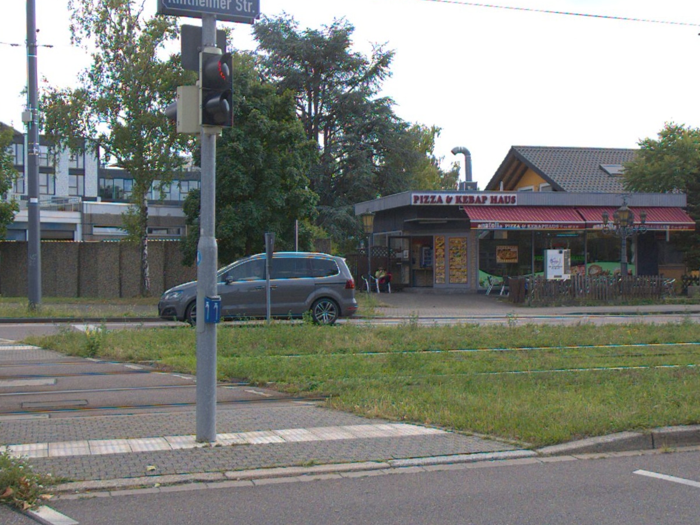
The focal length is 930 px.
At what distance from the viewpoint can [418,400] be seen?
9.01 meters

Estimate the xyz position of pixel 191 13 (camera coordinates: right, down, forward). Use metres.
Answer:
(-1.26, -1.89, 7.44)

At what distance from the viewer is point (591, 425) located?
7.61 m

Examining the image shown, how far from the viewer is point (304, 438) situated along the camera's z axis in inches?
300

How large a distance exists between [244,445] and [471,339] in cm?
970

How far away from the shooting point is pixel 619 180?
41740 mm

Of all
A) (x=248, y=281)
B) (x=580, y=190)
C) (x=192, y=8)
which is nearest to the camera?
(x=192, y=8)

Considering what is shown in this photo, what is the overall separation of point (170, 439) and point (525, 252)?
1487 inches

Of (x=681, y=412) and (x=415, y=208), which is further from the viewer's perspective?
(x=415, y=208)

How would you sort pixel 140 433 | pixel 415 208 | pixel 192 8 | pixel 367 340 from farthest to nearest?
pixel 415 208
pixel 367 340
pixel 140 433
pixel 192 8

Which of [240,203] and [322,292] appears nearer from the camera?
[322,292]

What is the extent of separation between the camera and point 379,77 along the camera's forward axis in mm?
66585

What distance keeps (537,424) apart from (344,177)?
2279 inches

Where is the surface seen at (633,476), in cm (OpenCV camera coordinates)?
(195, 140, 638)

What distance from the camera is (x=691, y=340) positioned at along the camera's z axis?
1729 centimetres

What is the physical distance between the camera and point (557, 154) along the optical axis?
49.8 m

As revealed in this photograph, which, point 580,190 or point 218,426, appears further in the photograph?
point 580,190

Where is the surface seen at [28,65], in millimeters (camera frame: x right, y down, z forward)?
(-8864, -5166, 25886)

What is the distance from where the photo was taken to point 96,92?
36.1m

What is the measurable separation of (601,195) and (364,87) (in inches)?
1269

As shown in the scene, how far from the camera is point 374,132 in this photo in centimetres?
6140

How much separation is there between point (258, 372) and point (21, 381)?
9.69ft

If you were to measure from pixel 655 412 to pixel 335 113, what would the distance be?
59.8 m
